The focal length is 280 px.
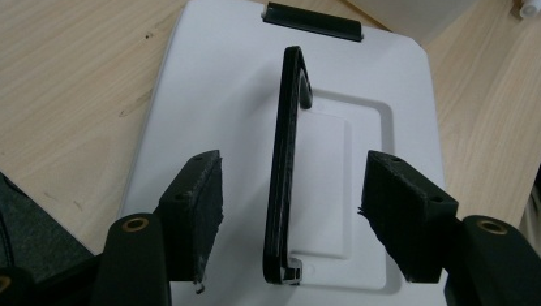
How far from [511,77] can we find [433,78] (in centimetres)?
8.0

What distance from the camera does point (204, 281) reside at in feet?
0.433

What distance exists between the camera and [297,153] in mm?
162

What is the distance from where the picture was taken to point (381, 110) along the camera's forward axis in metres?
0.183

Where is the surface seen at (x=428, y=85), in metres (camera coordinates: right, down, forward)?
(0.108, -0.046, 0.193)

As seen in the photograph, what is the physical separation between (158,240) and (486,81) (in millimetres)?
286

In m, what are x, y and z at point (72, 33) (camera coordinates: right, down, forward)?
(-0.134, -0.081, 0.189)

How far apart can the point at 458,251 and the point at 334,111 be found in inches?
4.80

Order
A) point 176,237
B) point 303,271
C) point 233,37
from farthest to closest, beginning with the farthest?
point 233,37
point 303,271
point 176,237

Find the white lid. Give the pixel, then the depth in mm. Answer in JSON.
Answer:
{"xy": [215, 94], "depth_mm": 167}

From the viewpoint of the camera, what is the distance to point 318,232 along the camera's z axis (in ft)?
0.490

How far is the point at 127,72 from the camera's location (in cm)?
18.6

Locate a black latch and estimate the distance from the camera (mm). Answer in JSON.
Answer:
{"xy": [312, 20], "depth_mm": 193}

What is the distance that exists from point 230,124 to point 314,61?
0.233ft

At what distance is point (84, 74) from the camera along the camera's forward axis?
0.180 metres

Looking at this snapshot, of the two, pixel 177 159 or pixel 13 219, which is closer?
pixel 177 159

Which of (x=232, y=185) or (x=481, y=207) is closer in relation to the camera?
(x=232, y=185)

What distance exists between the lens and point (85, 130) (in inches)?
6.63

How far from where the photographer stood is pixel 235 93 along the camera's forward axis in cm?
16.9
